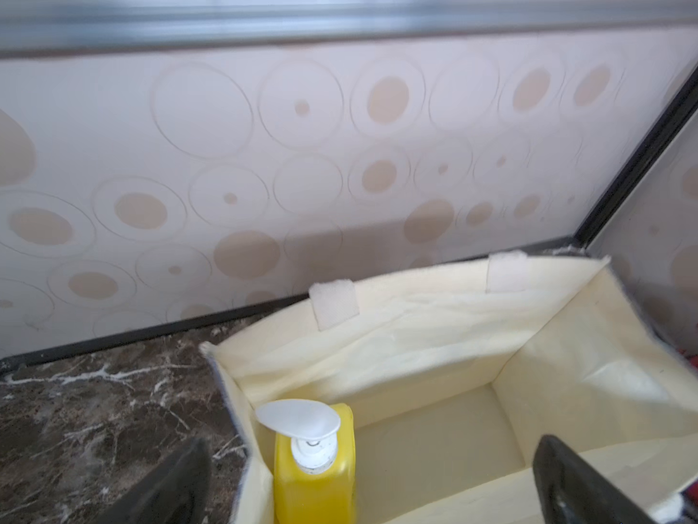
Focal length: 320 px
<question>left or right of the jaws: the yellow pump bottle at (x=313, y=478)
Use a full sentence.</question>
<answer>For alignment with the yellow pump bottle at (x=313, y=478), the direction of travel is left.</answer>
<question>What's the approach distance from the fingertips to the yellow pump bottle at (x=313, y=478) (millimetres)? Use a full sentence.</question>
<answer>Projected onto the approach axis, the distance from the fingertips to the yellow pump bottle at (x=313, y=478) comes to 93mm.</answer>
<question>In the camera on the hand, the yellow pump bottle at (x=313, y=478) is how much up or down from the gripper center line (millimetres)? Use a full sentence.</question>
<answer>The tool-frame vertical offset from the gripper line to the yellow pump bottle at (x=313, y=478) comes out to 158mm down.</answer>
